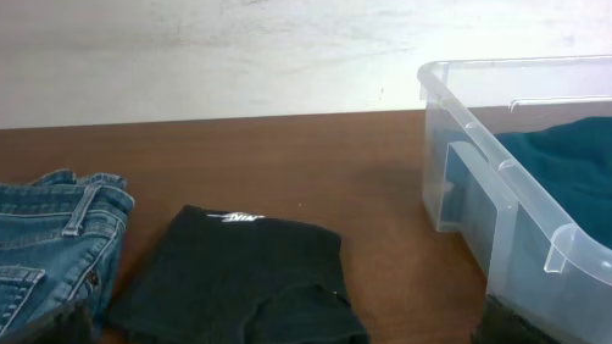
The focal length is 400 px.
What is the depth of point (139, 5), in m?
0.56
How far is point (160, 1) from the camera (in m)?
0.55
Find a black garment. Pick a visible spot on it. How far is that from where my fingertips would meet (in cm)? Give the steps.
Where the fingertips would meet: at (285, 318), depth ≈ 9.5 cm
Black garment: at (245, 293), depth ≈ 28.0 cm
Ahead = object depth − fingertip depth = 28.0 − 9.5 = 18.5 cm
Right of the fingertips ≈ -3.0 cm
Down from the fingertips ≈ 4.8 cm
Straight-line distance = √(ahead² + right² + down²) = √(18.5² + (-3.0)² + 4.8²) = 19.3 cm
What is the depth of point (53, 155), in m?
0.56
